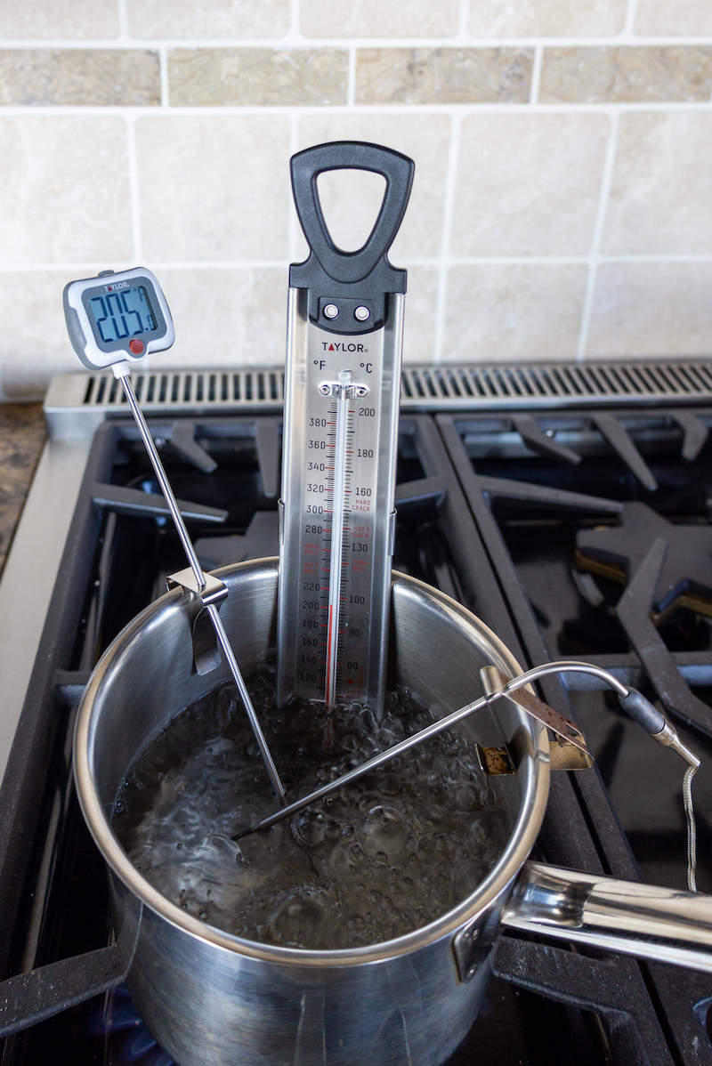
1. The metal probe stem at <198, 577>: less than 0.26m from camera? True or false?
false
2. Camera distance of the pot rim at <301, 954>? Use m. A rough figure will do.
approximately 0.37m
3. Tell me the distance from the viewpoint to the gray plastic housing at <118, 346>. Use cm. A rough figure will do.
approximately 47cm
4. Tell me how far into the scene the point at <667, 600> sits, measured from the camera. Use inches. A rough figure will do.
approximately 25in
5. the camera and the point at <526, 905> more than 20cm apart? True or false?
true
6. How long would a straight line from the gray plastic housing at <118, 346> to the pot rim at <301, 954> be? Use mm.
approximately 250mm
